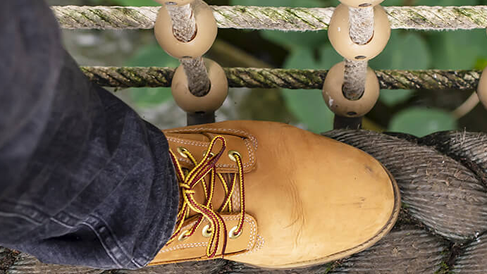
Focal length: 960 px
The distance from the camera to the wooden bead at pixel (347, 43) is 32.0 in.
The distance from the second tan boot at pixel (274, 195) to the wooden bead at pixel (347, 43) is 5.7 in.
From where the picture was taken, the second tan boot at pixel (274, 195) is about 31.5 in away.
The camera depth at pixel (402, 267) is 32.7 in.
The depth of pixel (346, 75) is 34.1 in.
